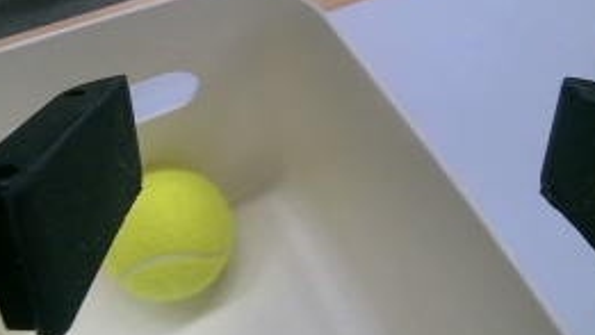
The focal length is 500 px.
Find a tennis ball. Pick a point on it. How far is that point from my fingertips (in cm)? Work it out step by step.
Where the fingertips would meet: pixel (331, 124), depth ~ 10.8 cm
Tennis ball: pixel (169, 251), depth ~ 22.4 cm
Ahead = object depth - fingertip depth = 22.4 - 10.8 = 11.6 cm
Right of the fingertips ~ -6.8 cm
Down from the fingertips ~ 5.3 cm
Straight-line distance = sqrt(ahead**2 + right**2 + down**2) = sqrt(11.6**2 + (-6.8)**2 + 5.3**2) = 14.5 cm
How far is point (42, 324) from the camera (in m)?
0.071
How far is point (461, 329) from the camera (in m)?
0.183
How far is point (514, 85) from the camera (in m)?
0.359
